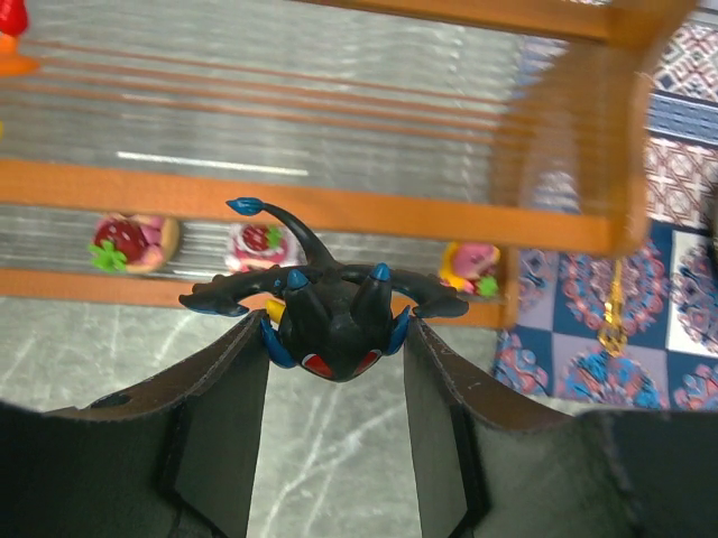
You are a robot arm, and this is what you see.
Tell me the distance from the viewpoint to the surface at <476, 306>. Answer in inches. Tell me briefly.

Measured from the camera, the surface at <476, 306> is 14.1 inches away.

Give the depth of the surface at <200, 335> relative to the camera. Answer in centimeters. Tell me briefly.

The depth of the surface at <200, 335> is 35.3 centimeters.

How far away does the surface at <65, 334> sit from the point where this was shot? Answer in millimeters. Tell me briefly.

The z-distance from the camera to the surface at <65, 334> is 341 millimeters.

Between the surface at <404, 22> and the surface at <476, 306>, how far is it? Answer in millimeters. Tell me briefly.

A string stretched from the surface at <476, 306> to the surface at <404, 22> would measure 271 millimeters.

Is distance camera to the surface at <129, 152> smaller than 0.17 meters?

No.

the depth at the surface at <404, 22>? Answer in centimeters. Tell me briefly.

The distance between the lens and the surface at <404, 22> is 40.7 centimeters.

